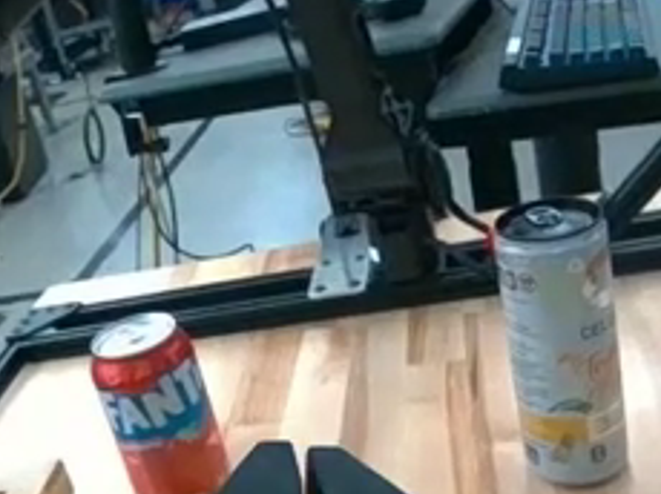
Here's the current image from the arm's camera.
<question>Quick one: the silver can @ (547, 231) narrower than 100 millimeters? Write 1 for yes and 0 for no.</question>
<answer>1</answer>
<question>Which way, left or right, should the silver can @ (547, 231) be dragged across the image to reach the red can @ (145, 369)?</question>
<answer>Left</answer>
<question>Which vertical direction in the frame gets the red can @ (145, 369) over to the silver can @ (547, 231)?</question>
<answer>Up</answer>
